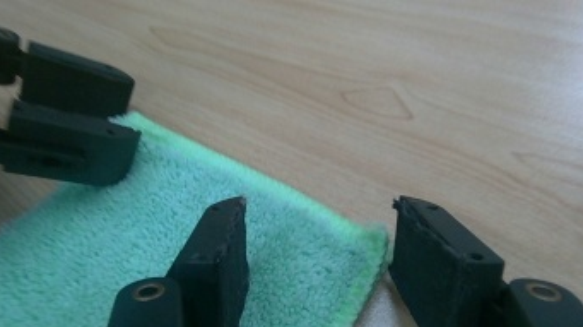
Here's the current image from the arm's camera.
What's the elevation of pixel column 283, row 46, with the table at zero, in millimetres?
0 millimetres
